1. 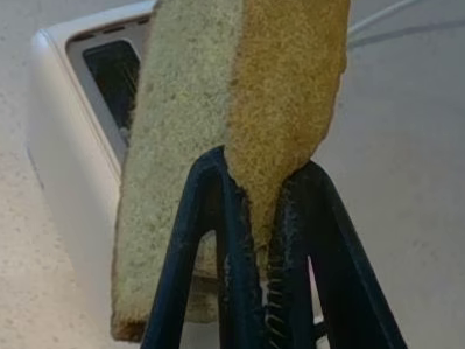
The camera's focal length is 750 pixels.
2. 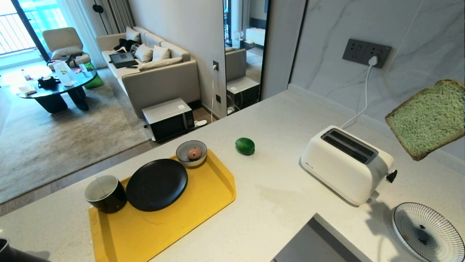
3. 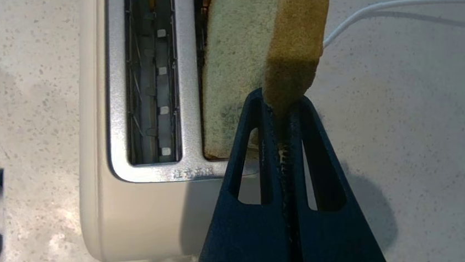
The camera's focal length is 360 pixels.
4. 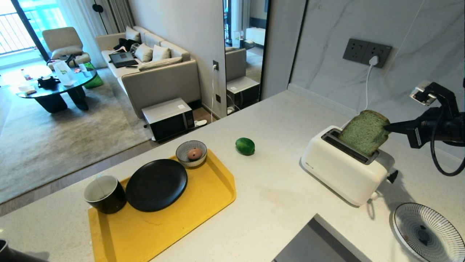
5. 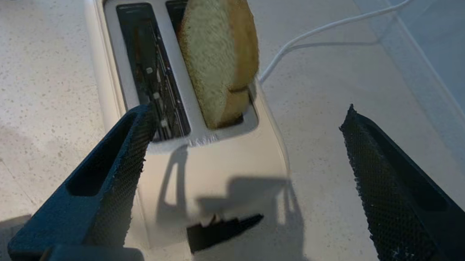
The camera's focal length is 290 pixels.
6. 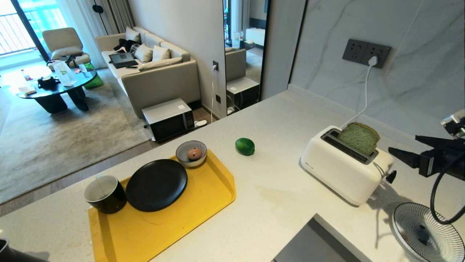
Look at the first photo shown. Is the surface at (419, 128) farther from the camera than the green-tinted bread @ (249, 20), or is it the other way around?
the surface at (419, 128)

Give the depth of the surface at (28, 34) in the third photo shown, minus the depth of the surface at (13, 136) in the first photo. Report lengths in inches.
-8.8 inches

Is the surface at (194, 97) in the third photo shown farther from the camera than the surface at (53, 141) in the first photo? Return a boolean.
false

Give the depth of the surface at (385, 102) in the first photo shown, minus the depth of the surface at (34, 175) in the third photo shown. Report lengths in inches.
13.7 inches

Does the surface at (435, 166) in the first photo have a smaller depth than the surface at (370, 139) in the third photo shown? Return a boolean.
false

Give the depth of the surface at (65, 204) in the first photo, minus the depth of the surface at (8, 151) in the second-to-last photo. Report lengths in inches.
6.4 inches

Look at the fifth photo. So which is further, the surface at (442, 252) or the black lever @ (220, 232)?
the black lever @ (220, 232)

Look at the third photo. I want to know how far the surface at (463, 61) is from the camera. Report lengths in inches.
about 18.0 inches

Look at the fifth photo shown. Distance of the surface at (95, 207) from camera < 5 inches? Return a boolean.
true

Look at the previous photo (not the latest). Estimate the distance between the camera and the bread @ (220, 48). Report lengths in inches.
about 7.4 inches

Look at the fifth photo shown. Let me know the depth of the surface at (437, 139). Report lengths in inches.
about 19.4 inches

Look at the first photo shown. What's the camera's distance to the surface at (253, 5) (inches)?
about 4.1 inches

